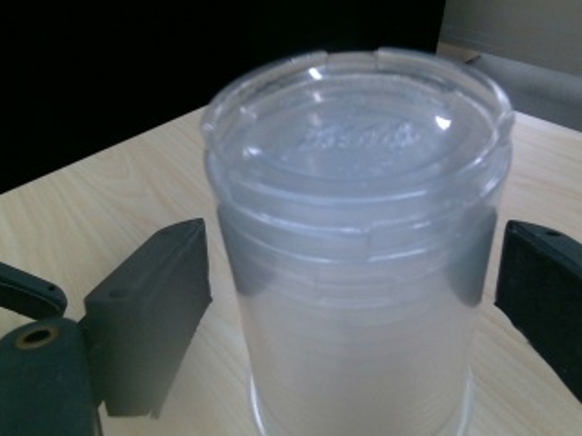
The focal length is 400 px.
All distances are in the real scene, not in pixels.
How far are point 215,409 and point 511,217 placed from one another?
24.8cm

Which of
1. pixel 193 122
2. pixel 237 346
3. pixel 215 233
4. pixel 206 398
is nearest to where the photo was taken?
pixel 206 398

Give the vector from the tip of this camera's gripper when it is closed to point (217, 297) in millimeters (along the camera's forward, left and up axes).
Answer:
(166, 67, -48)

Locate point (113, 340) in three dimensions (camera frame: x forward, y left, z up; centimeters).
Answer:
(6.8, 2.9, -2.0)

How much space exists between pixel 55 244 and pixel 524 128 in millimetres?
448

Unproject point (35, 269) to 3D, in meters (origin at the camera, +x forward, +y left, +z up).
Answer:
(0.326, 0.202, -0.041)

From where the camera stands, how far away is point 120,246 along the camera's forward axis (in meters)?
0.333

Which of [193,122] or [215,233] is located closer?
[215,233]

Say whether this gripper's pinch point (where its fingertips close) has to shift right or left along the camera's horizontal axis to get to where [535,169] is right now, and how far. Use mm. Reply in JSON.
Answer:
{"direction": "right", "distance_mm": 197}

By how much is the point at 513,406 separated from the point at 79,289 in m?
0.296

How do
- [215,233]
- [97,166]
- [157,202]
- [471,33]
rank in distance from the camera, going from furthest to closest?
1. [471,33]
2. [97,166]
3. [157,202]
4. [215,233]

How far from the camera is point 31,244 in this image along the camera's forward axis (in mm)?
350

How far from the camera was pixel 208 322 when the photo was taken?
0.263 m

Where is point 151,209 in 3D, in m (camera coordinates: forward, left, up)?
(0.362, 0.123, 0.007)

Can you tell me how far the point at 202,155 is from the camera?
0.419 meters

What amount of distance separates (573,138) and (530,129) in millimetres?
39

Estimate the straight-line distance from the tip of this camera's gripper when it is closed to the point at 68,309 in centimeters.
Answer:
25.6

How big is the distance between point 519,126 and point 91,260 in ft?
1.353

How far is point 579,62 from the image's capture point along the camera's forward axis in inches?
51.15

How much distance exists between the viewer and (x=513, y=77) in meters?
1.775

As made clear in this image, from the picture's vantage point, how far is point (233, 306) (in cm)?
26.9

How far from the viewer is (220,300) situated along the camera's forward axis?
0.899ft

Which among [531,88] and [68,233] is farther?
[531,88]

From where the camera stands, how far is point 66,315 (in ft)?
0.936

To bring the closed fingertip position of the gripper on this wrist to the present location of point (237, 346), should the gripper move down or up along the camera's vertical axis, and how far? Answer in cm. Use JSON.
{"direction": "down", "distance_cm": 7.3}

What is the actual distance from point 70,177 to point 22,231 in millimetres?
82
